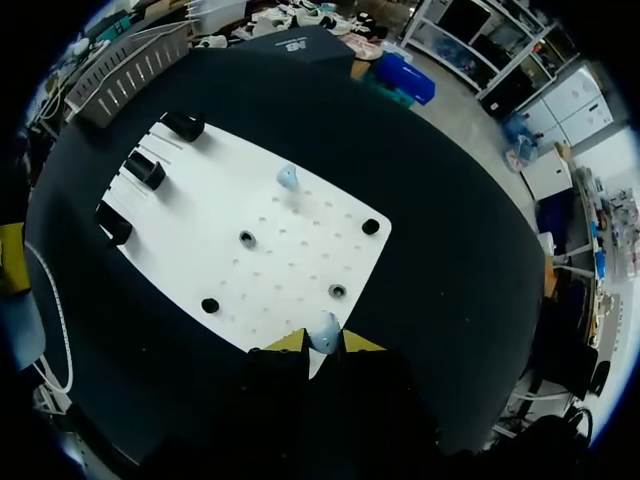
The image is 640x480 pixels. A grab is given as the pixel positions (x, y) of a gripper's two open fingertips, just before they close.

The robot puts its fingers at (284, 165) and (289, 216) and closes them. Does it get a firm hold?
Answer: Yes

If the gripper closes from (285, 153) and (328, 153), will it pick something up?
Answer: No

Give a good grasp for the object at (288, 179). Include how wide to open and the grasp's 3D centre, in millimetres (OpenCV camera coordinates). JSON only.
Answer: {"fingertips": [[265, 189], [308, 189]], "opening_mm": 36, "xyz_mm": [-30, -50, 164]}

